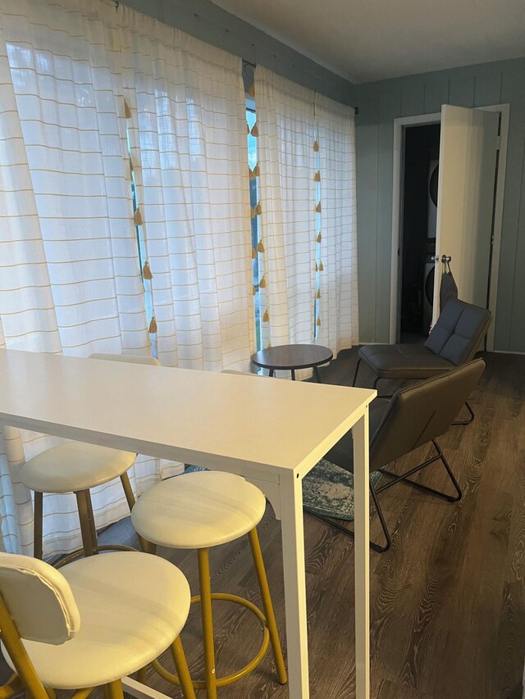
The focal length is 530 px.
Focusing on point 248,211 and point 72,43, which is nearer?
point 72,43

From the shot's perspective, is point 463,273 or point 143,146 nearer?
point 143,146

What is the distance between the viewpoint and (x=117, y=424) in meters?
1.18

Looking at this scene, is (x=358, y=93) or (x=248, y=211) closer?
(x=248, y=211)

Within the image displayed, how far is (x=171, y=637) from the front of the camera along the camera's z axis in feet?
3.34

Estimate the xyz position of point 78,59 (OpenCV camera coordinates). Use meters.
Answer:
(-0.77, -1.21, 2.20)

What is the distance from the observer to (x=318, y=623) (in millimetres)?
1852

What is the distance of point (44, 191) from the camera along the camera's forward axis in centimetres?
210

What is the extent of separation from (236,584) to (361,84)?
16.2ft

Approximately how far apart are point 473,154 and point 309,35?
70.1 inches

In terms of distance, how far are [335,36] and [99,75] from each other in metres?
2.40

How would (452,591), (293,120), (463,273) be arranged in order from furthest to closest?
(463,273)
(293,120)
(452,591)

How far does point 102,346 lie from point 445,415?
1.56 metres

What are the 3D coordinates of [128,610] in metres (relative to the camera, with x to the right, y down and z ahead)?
(-0.27, 0.53, 1.07)

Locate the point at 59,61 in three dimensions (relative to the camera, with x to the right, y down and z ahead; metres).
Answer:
(-0.82, -1.16, 2.12)

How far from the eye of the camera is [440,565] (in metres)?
2.11

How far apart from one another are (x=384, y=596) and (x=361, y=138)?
4651mm

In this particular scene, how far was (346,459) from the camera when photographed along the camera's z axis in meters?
2.17

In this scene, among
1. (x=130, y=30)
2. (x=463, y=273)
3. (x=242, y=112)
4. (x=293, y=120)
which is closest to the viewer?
(x=130, y=30)

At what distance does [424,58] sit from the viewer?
4559mm

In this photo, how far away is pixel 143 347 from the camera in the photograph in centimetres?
260

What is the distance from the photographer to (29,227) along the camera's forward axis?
2008 millimetres

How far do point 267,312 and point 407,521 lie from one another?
1.92 meters
